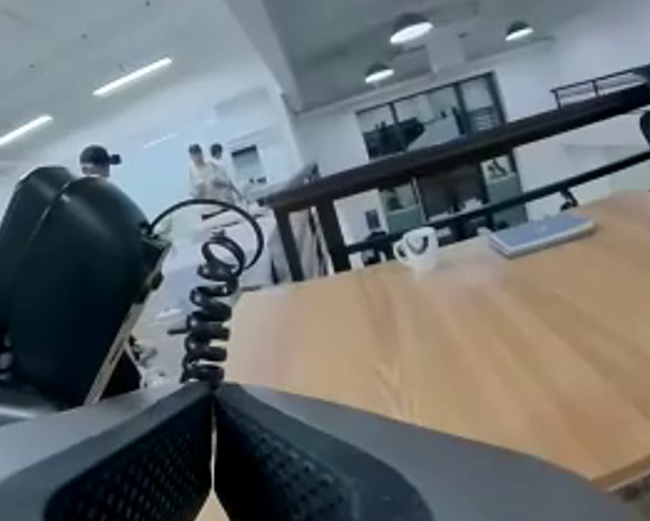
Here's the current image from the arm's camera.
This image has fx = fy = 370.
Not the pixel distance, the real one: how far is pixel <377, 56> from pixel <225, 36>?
~2.58 m
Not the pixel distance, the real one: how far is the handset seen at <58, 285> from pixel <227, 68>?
~5.64 m
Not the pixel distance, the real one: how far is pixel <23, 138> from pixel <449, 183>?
~7.48 m
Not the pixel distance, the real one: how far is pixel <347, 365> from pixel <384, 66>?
~6.27 m
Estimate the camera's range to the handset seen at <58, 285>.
~0.11 m
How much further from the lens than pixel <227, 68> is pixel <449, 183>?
~2.35 m
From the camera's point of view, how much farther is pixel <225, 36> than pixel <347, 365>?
~3.88 m
